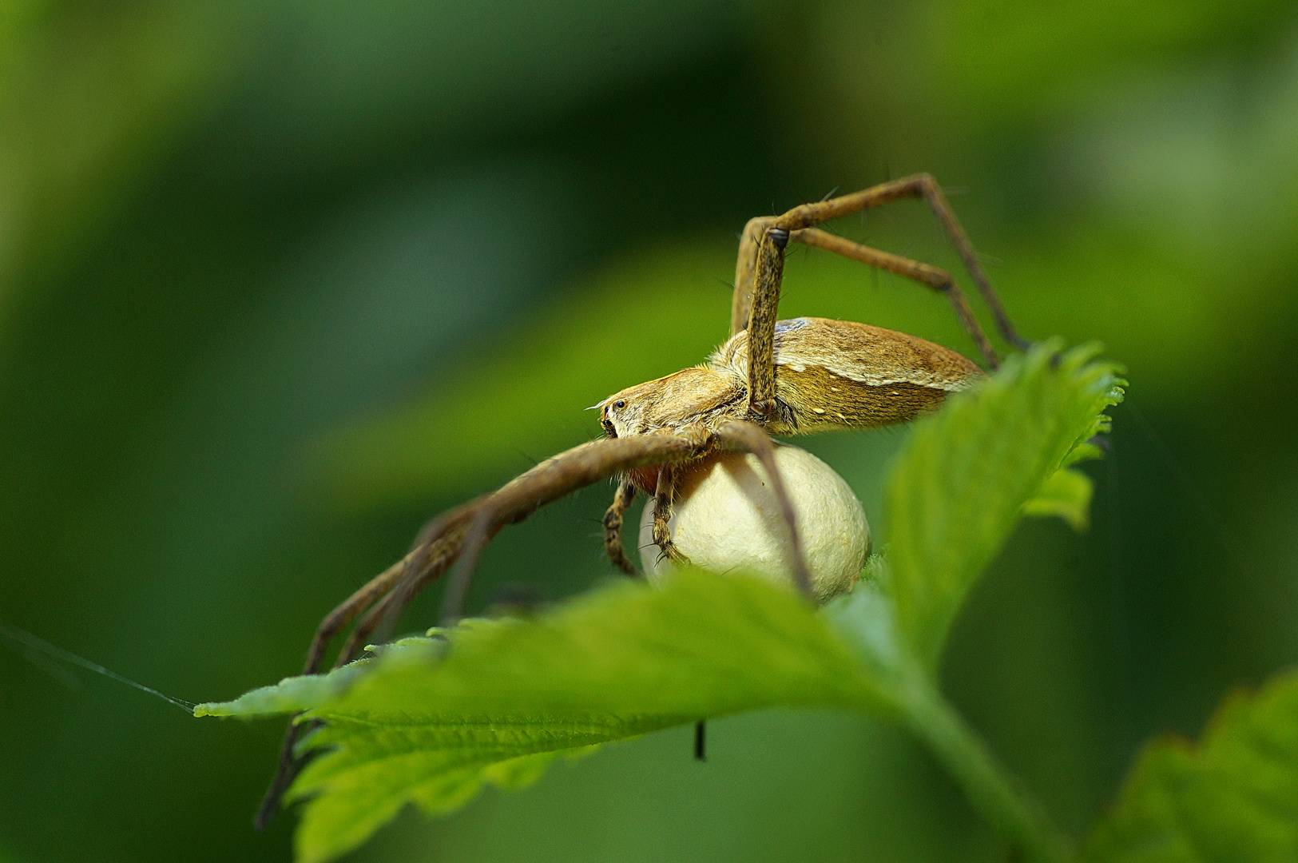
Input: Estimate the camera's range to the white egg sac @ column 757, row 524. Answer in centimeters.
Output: 4.9 cm
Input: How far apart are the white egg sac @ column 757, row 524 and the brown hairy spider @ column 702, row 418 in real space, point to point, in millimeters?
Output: 7 mm
